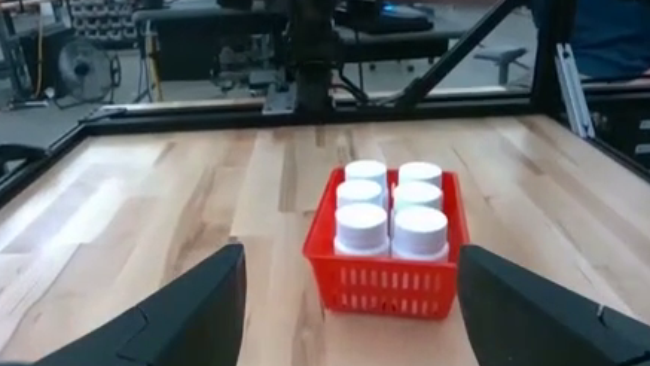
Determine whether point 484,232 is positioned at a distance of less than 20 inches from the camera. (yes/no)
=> yes
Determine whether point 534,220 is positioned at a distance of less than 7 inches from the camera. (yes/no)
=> no
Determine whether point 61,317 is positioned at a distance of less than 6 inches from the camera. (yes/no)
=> no
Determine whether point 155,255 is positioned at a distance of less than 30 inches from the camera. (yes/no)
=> yes
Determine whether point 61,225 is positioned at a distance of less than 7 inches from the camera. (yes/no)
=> no
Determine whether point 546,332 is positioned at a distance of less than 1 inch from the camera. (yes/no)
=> no
